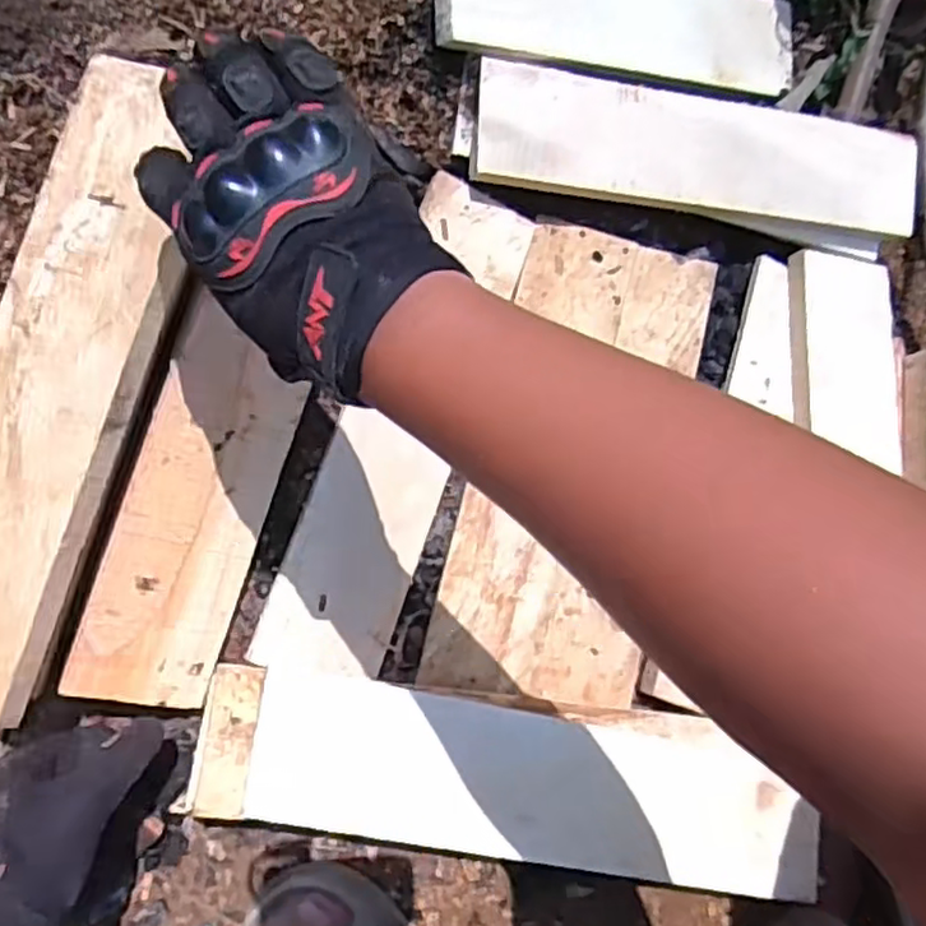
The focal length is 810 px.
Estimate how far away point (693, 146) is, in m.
0.661
